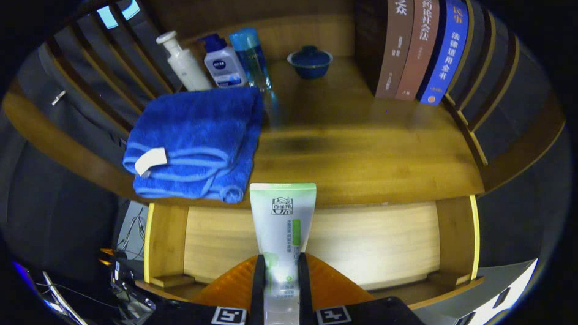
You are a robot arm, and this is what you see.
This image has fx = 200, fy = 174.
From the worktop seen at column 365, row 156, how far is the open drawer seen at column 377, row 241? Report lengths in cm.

I'd say 16.5 centimetres.

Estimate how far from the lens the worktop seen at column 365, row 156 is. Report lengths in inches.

It's about 9.6 inches away.

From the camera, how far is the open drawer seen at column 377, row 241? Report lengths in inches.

The camera is 11.0 inches from the open drawer seen at column 377, row 241.

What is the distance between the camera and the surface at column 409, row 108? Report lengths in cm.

The camera is 27.3 centimetres from the surface at column 409, row 108.

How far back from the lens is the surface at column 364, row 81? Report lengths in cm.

Around 31.5 centimetres.

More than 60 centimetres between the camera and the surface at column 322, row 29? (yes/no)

No.

